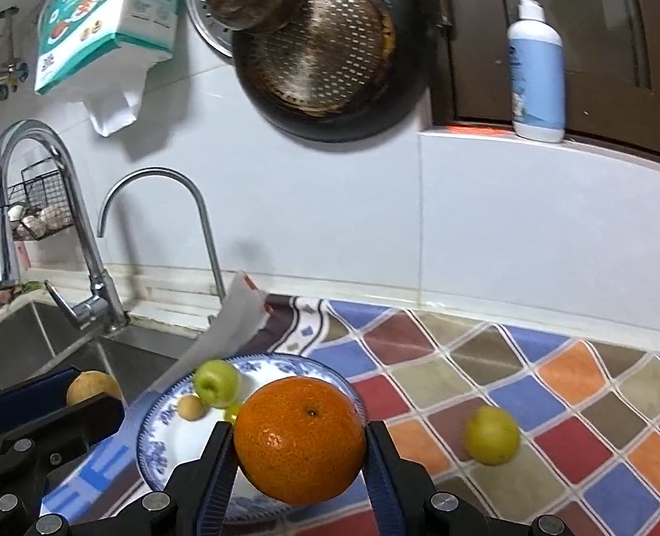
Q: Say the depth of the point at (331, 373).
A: approximately 38.4 cm
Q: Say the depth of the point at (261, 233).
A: approximately 50.5 cm
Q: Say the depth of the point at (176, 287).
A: approximately 59.7 cm
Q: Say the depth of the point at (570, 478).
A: approximately 23.8 cm
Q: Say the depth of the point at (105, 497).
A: approximately 25.0 cm
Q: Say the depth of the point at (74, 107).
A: approximately 54.3 cm
